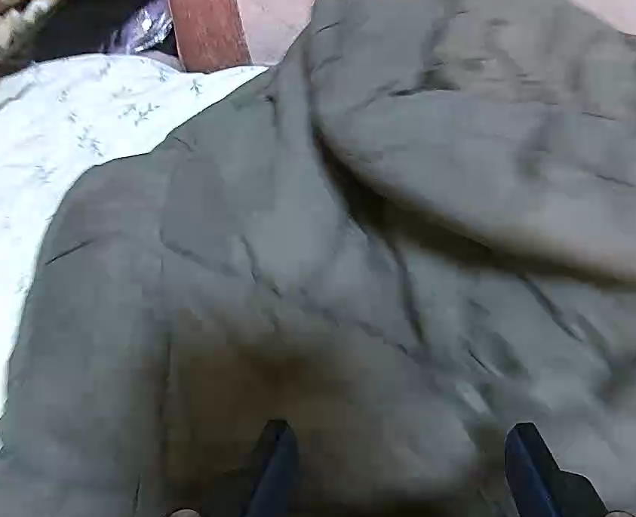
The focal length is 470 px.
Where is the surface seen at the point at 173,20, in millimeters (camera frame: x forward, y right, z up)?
(467, -175, 273)

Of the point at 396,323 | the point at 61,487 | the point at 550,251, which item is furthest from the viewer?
the point at 61,487

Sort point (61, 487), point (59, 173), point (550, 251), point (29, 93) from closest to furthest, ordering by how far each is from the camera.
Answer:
1. point (550, 251)
2. point (61, 487)
3. point (59, 173)
4. point (29, 93)

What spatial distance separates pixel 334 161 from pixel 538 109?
0.072 metres

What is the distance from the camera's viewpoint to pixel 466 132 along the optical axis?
5.13 inches

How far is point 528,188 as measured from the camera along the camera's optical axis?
0.404ft

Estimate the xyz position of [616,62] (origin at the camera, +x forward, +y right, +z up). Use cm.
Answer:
(15.4, 12.0, 8.8)

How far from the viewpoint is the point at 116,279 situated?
17.1 cm

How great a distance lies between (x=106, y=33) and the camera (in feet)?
1.621

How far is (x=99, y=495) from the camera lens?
16.8 cm

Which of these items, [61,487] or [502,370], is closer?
[502,370]

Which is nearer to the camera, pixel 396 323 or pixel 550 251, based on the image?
pixel 550 251

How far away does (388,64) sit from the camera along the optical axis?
14.1 centimetres

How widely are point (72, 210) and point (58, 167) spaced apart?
23.1 cm

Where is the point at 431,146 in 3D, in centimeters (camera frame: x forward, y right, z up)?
(12.9, 3.2, 3.3)

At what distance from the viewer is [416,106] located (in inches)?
5.23

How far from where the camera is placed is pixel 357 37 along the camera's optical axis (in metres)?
0.150

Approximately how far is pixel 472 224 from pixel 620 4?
1.281 ft

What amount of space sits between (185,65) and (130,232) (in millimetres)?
371

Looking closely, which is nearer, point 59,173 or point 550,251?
point 550,251

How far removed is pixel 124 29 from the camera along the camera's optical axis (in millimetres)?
494

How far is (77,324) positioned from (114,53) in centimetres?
45.4

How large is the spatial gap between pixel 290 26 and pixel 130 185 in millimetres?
296
